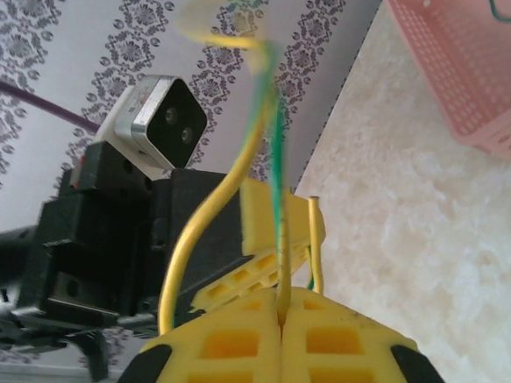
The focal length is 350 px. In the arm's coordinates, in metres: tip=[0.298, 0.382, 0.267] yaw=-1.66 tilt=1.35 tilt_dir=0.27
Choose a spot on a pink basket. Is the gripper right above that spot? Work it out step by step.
Pink basket: at (487, 67)
Going straight down, the gripper lands: right of the image
Gap right in the image ≈ 0.027 m (as if seen from straight overhead; perspective puts the point's pixel left of the landing spot)
Gap up in the image ≈ 0.286 m
Image right, in the arm's axes = (cos(yaw), sin(yaw)) = (cos(-1.66), sin(-1.66)) = (-0.089, -0.996)
Image up, in the arm's axes = (-sin(yaw), cos(yaw)) = (0.996, -0.089)
Move = gap right × image right + gap up × image up = 0.027 × (-0.089, -0.996) + 0.286 × (0.996, -0.089) = (0.282, -0.052) m
New position = tip + move = (0.298, 0.382) + (0.282, -0.052) = (0.580, 0.330) m
Length of the move = √(0.282² + (-0.052)²) = 0.287 m
Lined up (within 0.02 m)? 0.287 ≥ 0.02, so no
